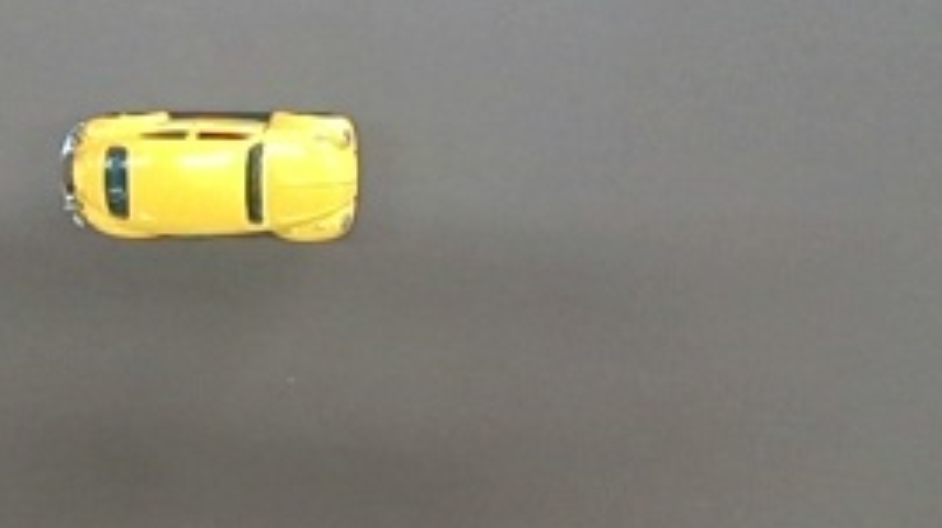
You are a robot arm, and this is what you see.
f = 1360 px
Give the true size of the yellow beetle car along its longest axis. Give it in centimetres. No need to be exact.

The real-world length of the yellow beetle car comes to approximately 11 cm.

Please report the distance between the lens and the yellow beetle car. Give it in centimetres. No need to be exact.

Measured from the camera, the yellow beetle car is 48 cm away.

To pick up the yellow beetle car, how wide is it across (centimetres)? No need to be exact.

From the image, the width of the yellow beetle car is estimated at 4 cm.

